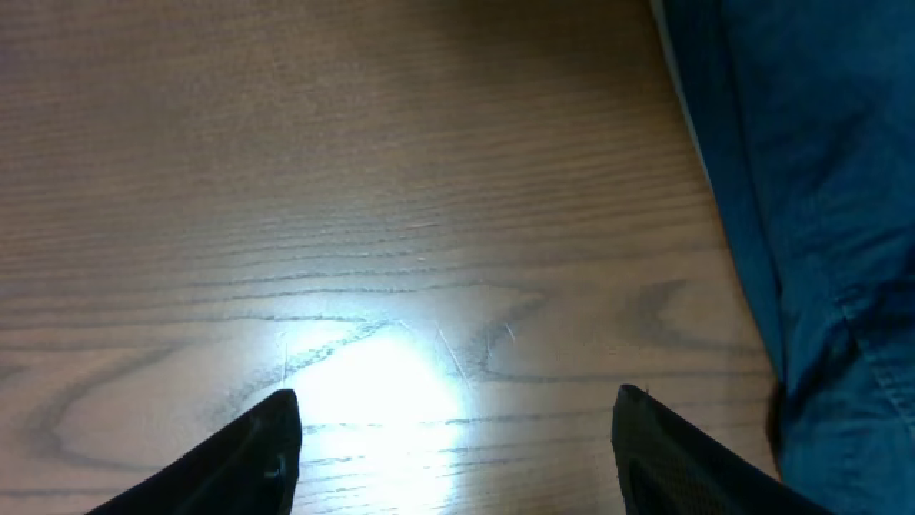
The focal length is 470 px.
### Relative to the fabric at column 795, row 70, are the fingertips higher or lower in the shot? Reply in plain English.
In the shot, the fingertips appear lower than the fabric at column 795, row 70.

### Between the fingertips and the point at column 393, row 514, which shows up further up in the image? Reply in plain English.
In the image, the fingertips appear further up.

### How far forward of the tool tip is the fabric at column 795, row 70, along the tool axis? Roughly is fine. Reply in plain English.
In the pointing direction, the distance still to close between the jaws and the fabric is 0.17 meters.

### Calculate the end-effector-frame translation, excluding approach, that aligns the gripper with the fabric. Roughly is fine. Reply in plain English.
The planar move that aligns the end effector with the fabric is 0.16 meters right and 0.06 meters up.

